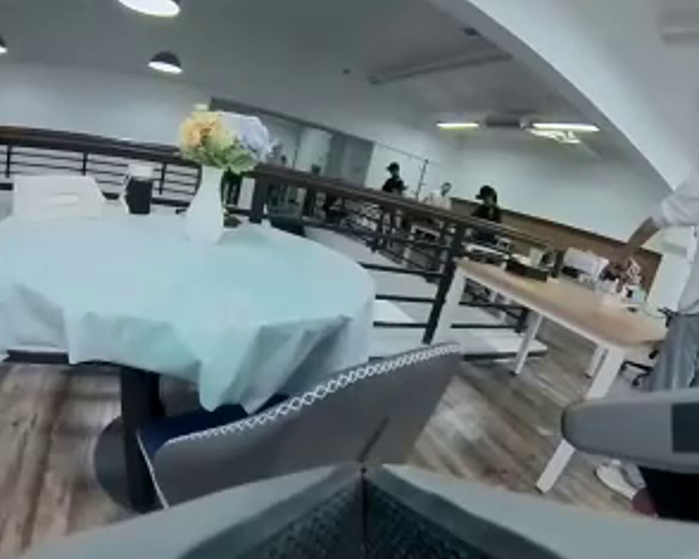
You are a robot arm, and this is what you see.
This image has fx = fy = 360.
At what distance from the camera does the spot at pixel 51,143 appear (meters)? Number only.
1.1
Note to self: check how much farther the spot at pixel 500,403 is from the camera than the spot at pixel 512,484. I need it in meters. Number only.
0.7
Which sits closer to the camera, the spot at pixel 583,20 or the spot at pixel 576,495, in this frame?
spot at pixel 576,495
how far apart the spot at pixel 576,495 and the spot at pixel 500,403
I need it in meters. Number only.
0.8
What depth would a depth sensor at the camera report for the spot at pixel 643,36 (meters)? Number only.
2.5
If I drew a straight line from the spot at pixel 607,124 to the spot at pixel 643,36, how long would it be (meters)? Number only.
1.2
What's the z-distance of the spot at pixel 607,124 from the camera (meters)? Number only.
2.6
